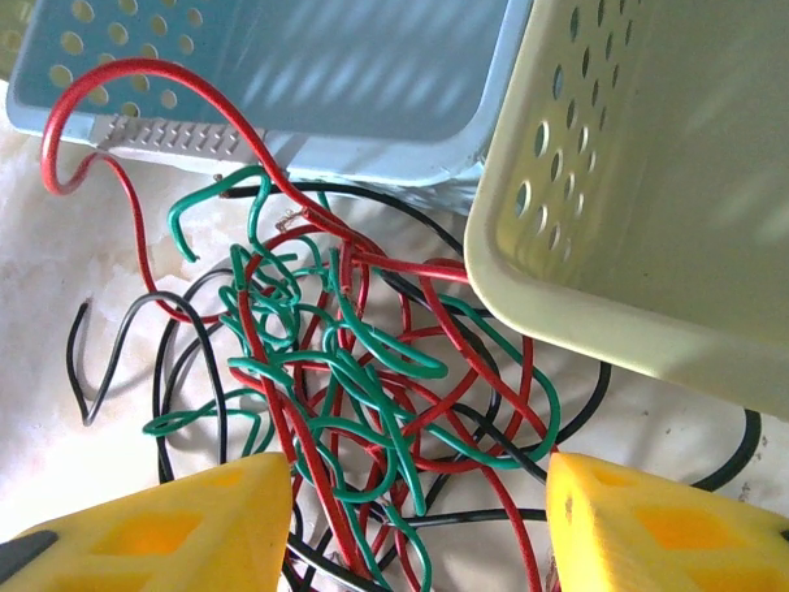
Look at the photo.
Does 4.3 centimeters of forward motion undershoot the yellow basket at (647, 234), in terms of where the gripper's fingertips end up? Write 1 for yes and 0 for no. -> 1
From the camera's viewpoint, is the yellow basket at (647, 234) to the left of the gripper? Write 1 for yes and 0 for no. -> 0
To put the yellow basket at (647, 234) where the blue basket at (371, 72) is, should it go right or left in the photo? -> left
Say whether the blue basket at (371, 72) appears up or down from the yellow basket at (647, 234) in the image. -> up
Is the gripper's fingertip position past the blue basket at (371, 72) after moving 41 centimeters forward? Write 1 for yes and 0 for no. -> 1
